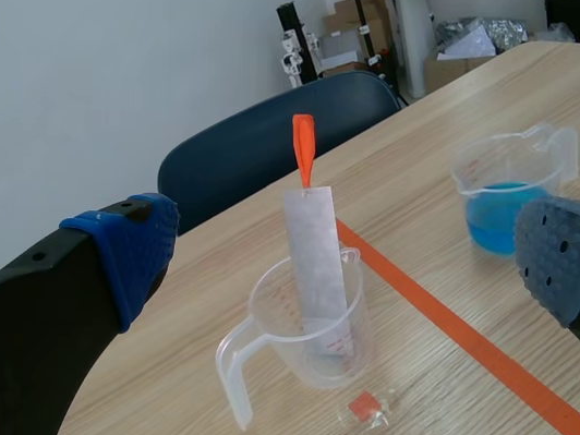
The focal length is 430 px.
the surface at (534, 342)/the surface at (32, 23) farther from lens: surface at (32, 23)
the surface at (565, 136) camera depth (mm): 386
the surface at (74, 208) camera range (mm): 1092
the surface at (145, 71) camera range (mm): 1285
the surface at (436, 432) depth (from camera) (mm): 297
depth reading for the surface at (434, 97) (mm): 710
